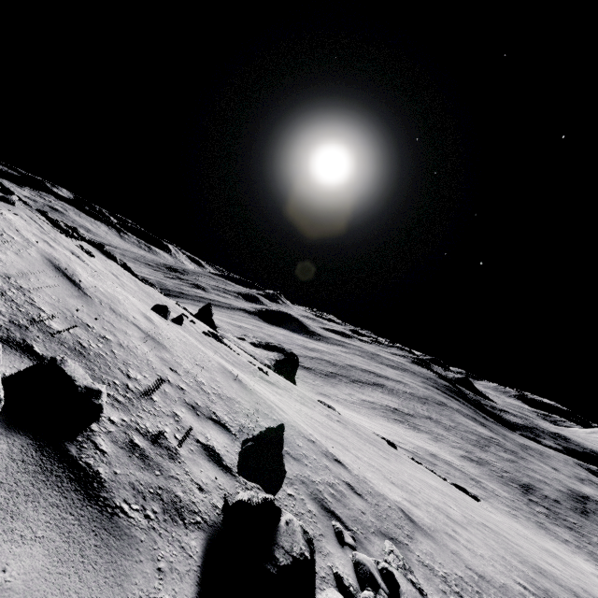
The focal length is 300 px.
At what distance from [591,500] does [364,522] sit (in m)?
71.5

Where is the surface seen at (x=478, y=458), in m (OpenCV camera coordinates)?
(29.23, 25.89, 48.59)

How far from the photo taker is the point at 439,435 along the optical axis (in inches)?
2115

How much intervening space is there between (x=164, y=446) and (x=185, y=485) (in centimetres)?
51

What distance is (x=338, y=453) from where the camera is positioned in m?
9.37

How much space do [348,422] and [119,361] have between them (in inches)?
778

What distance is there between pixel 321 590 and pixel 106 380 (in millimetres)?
3407

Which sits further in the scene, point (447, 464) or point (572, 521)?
point (572, 521)

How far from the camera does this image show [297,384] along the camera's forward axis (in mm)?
53875

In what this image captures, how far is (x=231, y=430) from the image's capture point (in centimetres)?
513

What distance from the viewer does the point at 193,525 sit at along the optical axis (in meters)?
2.69

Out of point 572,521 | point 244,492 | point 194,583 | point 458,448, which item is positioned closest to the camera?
point 194,583

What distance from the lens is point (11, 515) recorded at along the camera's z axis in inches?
67.7

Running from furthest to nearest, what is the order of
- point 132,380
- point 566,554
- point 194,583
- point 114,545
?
point 566,554 > point 132,380 > point 194,583 > point 114,545

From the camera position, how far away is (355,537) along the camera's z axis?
16.0 ft

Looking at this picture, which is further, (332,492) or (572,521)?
(572,521)

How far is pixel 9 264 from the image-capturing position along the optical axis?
4090mm

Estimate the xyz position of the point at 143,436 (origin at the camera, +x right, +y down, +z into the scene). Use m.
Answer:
(-1.66, 1.47, 3.19)

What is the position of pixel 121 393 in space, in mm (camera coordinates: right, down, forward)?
(-2107, 1123, 3539)

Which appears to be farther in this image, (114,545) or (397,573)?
(397,573)

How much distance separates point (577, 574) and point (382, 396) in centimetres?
5999

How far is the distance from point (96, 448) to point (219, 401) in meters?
3.37

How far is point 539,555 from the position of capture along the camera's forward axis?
12641 millimetres
